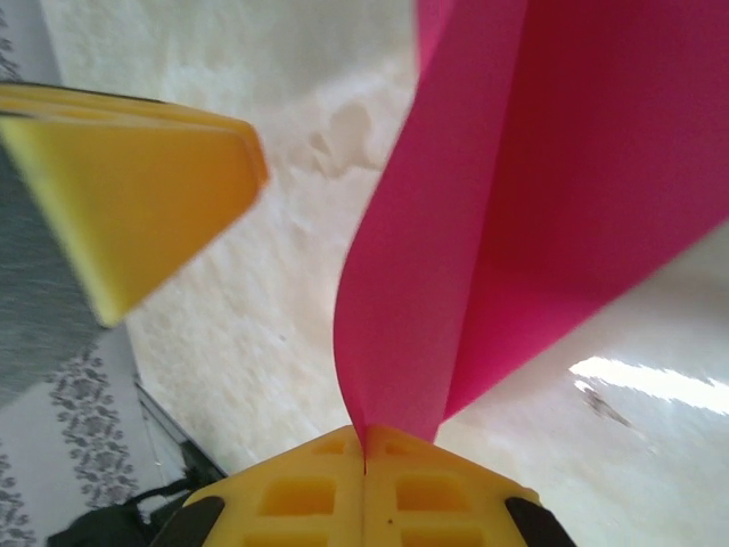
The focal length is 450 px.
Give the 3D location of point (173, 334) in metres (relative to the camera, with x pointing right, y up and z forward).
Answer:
(-0.178, -0.052, 0.416)

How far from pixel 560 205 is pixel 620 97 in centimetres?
2.8

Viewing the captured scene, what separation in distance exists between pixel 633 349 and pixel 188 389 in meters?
0.401

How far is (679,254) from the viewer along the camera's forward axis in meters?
0.100

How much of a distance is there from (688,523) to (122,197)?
5.78 inches

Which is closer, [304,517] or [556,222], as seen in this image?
[304,517]

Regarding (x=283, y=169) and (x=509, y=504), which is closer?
(x=509, y=504)

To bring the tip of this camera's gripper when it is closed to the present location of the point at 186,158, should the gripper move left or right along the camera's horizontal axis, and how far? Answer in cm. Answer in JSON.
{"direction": "left", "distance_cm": 3.0}

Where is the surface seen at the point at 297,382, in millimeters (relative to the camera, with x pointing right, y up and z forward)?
(-38, -59, 253)

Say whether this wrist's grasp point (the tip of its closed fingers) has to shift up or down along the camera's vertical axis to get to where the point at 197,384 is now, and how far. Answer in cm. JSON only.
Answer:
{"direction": "down", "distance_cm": 6.0}

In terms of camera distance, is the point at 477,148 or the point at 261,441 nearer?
the point at 477,148

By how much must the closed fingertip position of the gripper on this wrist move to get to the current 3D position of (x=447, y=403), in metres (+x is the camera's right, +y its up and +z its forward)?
(0.029, -0.010, 0.067)

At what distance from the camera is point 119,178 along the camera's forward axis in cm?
6.4

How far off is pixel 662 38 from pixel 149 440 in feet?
2.435

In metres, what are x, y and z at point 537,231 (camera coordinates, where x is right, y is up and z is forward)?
(0.048, 0.013, 0.124)

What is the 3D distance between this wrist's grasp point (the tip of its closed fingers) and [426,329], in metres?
0.038

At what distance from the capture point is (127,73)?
340 mm

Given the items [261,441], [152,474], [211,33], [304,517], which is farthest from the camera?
[152,474]

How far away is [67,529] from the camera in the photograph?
350mm

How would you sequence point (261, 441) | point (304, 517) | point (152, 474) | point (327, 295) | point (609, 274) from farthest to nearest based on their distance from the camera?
point (152, 474) > point (261, 441) > point (327, 295) > point (609, 274) > point (304, 517)

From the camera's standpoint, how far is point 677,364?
0.106 meters

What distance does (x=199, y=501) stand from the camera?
0.207ft

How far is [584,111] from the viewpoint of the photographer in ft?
0.354

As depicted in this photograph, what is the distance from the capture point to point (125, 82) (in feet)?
1.140

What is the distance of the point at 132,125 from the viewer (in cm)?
6.7

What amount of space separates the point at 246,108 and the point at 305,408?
164 millimetres

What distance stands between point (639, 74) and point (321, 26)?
0.116m
